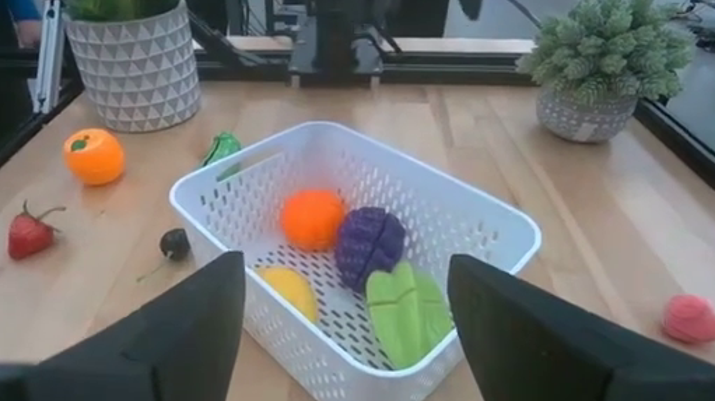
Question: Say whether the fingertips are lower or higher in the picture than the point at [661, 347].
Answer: higher

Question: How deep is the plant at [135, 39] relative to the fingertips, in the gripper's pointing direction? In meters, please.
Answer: approx. 0.40m

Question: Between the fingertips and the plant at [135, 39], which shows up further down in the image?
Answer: the fingertips

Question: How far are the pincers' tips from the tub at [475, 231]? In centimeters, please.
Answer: approx. 21cm

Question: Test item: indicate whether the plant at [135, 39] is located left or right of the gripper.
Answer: left

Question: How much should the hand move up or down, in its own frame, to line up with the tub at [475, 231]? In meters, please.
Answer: 0.06m down

